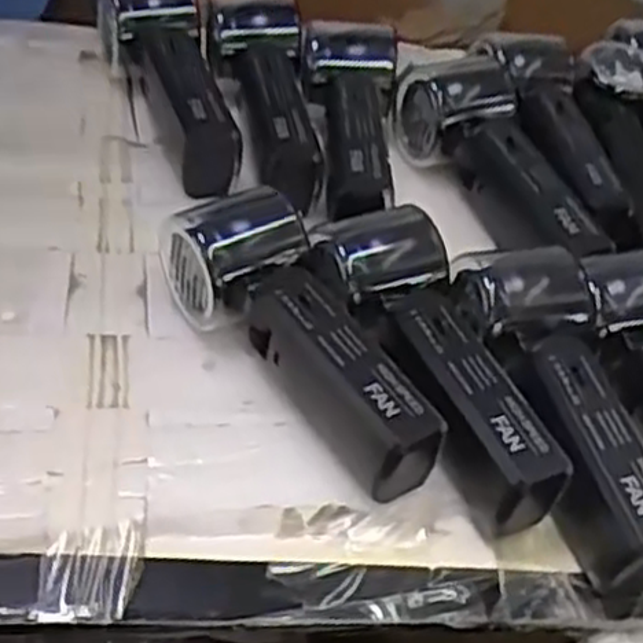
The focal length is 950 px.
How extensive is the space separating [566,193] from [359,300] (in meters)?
0.15

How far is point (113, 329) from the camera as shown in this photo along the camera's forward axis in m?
0.44

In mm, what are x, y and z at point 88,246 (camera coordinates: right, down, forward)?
(-118, -38, 485)

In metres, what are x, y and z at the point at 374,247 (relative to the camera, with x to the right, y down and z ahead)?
(0.024, -0.033, 0.441)

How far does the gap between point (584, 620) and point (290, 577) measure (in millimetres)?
121

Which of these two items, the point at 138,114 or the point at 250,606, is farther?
the point at 138,114

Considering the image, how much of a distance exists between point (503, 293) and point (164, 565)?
0.19 meters

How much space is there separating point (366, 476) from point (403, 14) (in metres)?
1.46

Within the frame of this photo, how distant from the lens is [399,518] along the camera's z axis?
0.40m

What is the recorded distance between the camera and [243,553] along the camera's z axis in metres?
0.38

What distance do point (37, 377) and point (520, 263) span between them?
0.23 metres

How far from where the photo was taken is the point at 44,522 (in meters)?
0.37

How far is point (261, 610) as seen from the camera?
0.36 m

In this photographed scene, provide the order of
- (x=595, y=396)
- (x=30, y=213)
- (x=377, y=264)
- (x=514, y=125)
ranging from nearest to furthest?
(x=595, y=396), (x=377, y=264), (x=30, y=213), (x=514, y=125)

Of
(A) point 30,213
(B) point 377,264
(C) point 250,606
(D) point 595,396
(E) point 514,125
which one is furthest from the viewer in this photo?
(E) point 514,125

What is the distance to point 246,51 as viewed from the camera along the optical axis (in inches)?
22.97

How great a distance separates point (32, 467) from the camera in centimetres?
38.1

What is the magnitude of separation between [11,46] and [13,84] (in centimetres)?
3.0

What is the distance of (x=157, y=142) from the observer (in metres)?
0.56

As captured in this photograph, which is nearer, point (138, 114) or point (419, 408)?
point (419, 408)

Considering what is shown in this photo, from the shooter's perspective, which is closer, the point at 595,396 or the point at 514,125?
the point at 595,396

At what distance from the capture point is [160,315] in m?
0.45

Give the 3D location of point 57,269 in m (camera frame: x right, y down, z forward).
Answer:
(-0.131, -0.026, 0.472)
